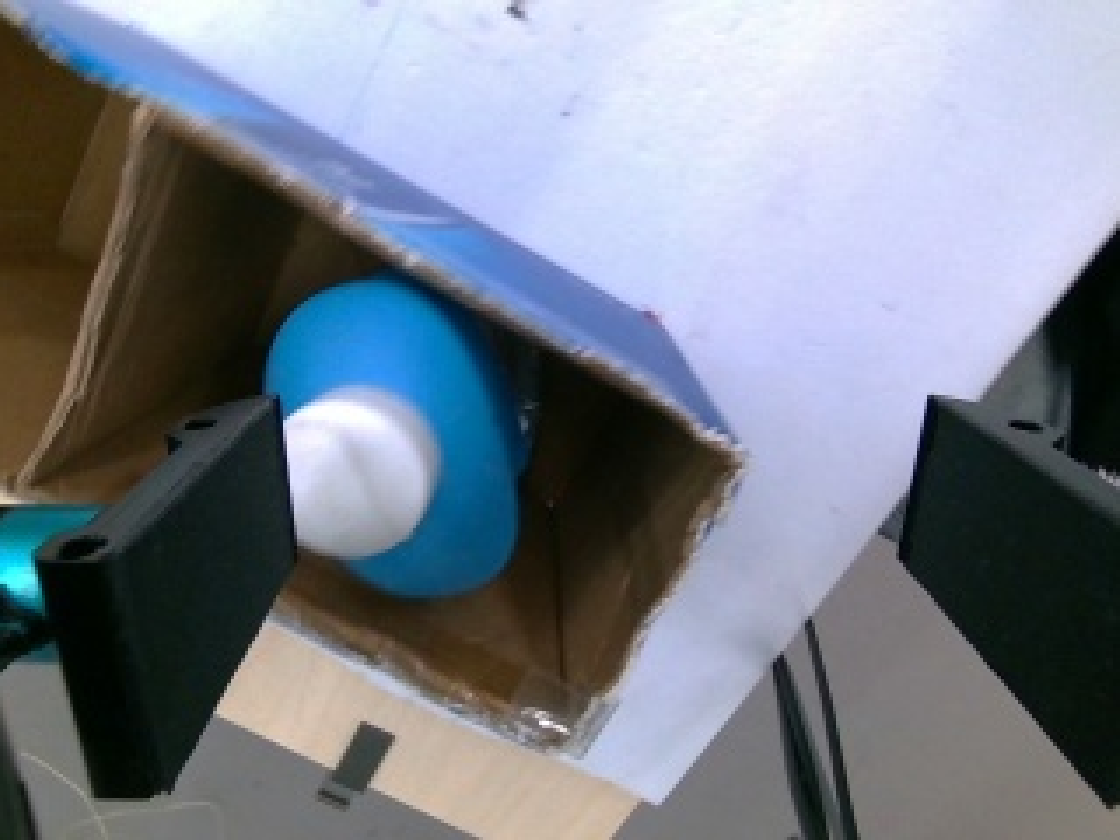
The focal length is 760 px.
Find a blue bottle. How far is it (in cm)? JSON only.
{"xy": [414, 435], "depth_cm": 14.8}
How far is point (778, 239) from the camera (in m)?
0.32
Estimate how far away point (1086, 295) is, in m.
0.44
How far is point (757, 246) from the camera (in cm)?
32.1
